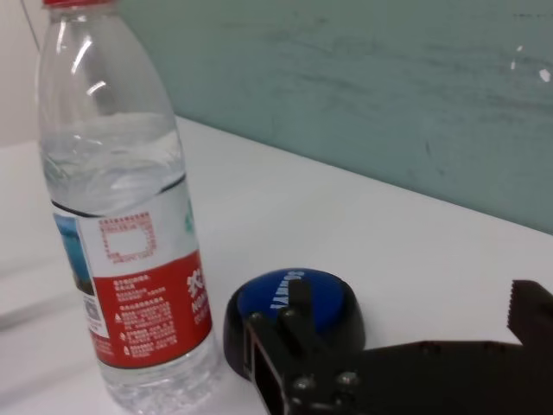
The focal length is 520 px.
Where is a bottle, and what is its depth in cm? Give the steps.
Pixel: (112, 149)
Edges: (55, 216), (187, 192)
Apparent size = √((187 - 55)² + (216 - 192)²) = 134 px
Real size ≈ 6.0 cm
Depth = focal length × real size / apparent size = 520 × 6.0 / 134 = 23.3 cm
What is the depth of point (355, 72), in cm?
54.4
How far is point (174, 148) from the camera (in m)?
0.244
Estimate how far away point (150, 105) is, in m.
0.233
